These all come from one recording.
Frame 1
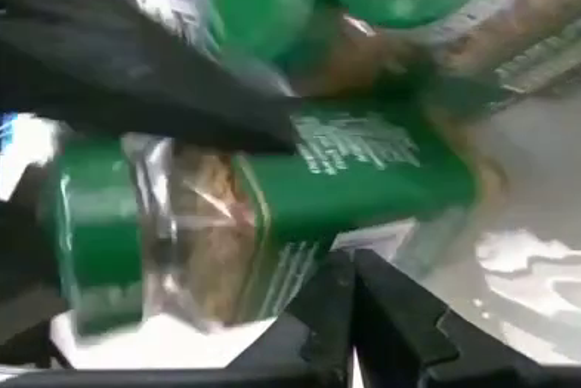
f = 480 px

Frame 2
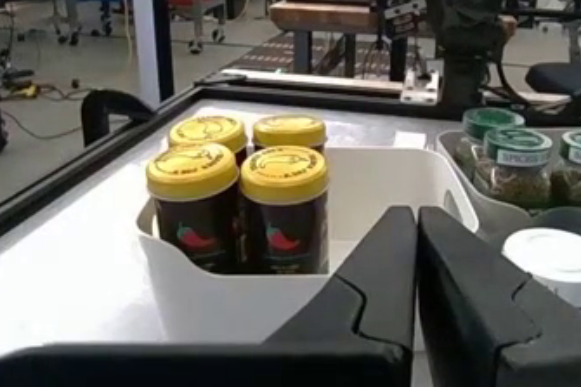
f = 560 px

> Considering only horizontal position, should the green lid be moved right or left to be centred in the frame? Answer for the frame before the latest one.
right
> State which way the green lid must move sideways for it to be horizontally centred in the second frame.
left
